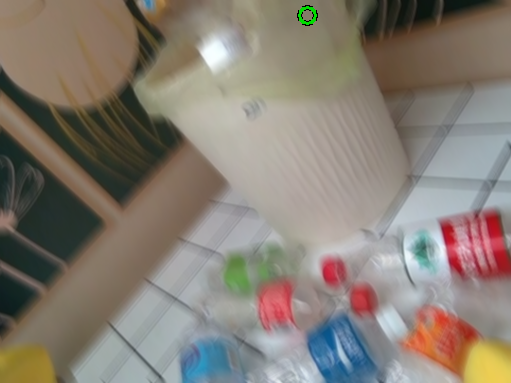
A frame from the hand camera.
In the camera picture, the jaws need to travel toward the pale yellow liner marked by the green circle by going up.
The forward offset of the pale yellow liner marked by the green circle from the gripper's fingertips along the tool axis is 13.8 inches.
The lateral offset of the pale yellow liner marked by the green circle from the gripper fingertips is 2.0 inches right.
